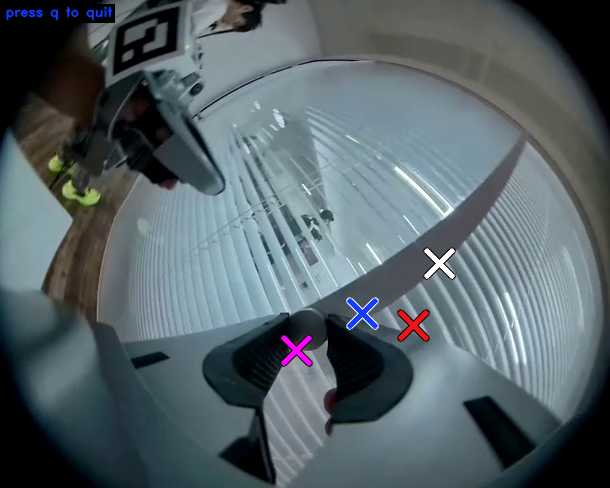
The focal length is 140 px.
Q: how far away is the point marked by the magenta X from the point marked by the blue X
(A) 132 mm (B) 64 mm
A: (B) 64 mm
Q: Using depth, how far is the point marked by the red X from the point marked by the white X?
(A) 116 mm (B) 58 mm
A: (B) 58 mm
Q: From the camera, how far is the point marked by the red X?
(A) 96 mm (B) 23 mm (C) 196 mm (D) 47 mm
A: (A) 96 mm
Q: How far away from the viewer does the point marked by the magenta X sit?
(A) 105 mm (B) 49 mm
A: (A) 105 mm
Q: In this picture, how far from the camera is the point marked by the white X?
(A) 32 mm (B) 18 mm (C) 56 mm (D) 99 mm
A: (D) 99 mm
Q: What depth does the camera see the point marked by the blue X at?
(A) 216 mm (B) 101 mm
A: (B) 101 mm
